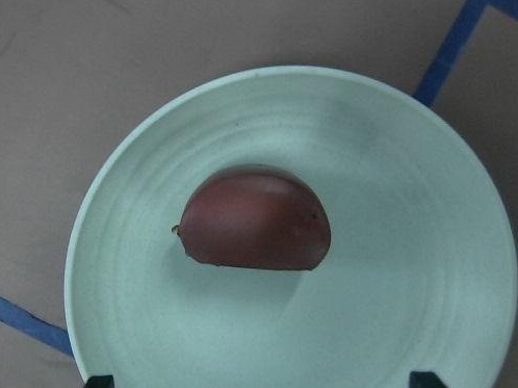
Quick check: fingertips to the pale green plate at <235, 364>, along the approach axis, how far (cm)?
7.6 centimetres in the pointing direction.
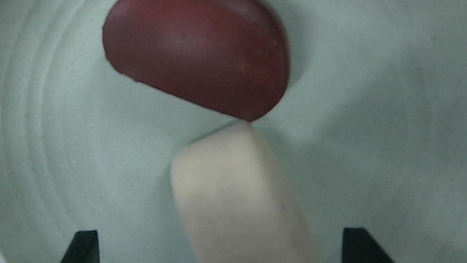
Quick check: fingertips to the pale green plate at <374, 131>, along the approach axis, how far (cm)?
0.9 centimetres in the pointing direction.
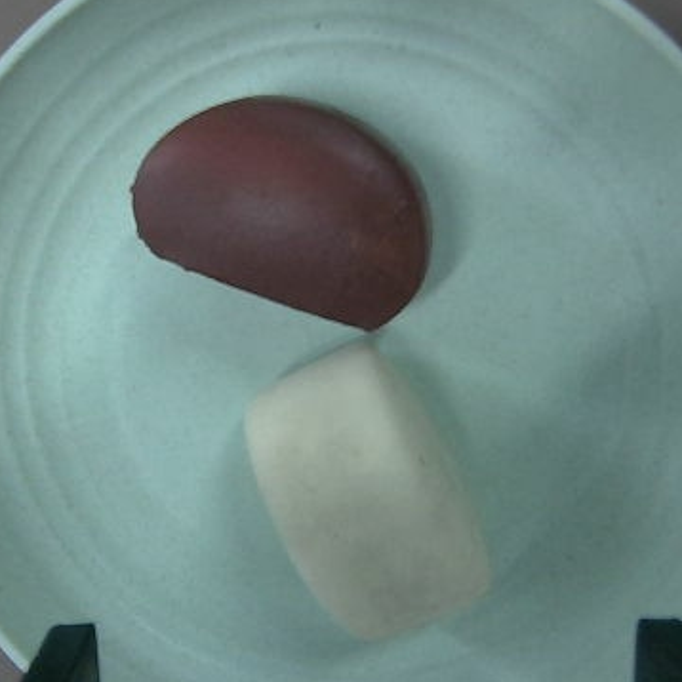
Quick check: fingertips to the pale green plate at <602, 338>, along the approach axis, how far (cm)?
4.8 centimetres in the pointing direction.
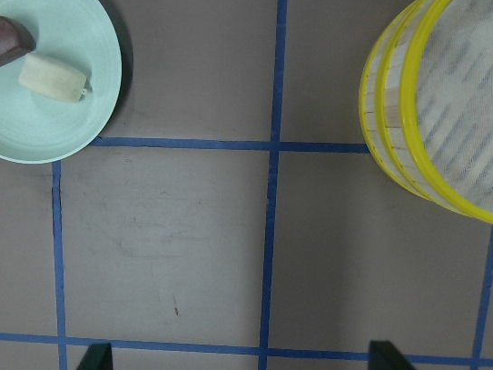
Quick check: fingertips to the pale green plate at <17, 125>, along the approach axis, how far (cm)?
31.6 centimetres in the pointing direction.
